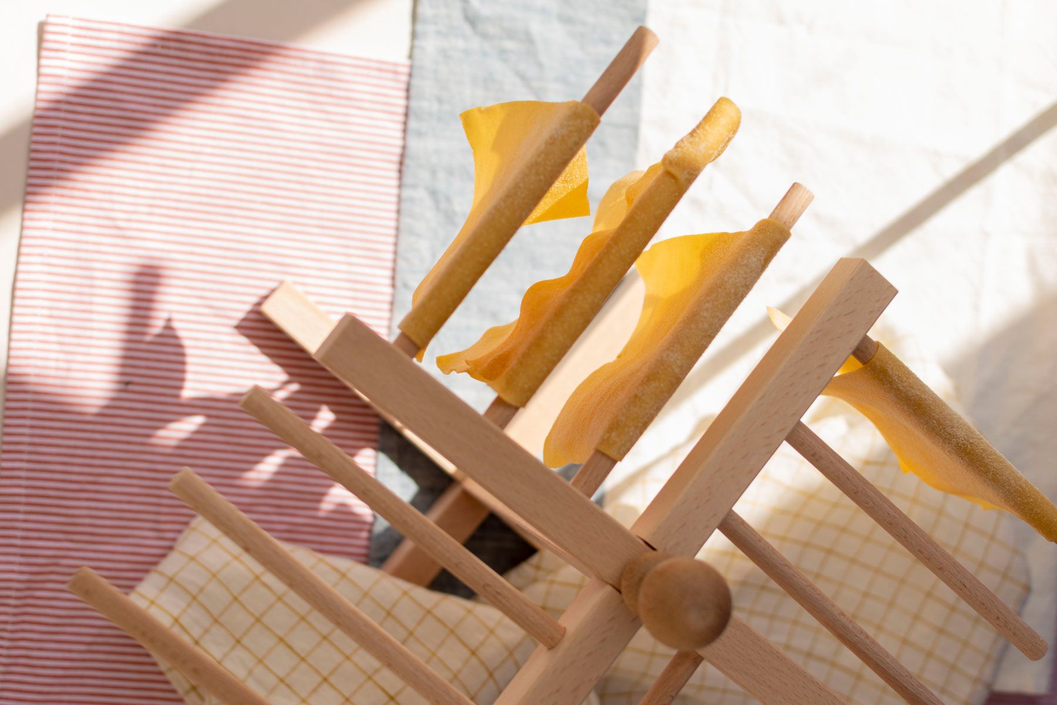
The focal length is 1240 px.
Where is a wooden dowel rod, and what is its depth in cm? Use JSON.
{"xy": [401, 517], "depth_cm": 50.9}
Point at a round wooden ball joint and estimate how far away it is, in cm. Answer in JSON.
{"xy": [676, 598], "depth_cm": 48.9}
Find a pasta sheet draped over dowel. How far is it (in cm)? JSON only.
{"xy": [592, 268], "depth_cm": 51.2}
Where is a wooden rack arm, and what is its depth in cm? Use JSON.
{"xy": [480, 448], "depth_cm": 48.5}
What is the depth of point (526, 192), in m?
0.499
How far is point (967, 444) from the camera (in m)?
0.570
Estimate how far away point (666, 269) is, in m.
0.587
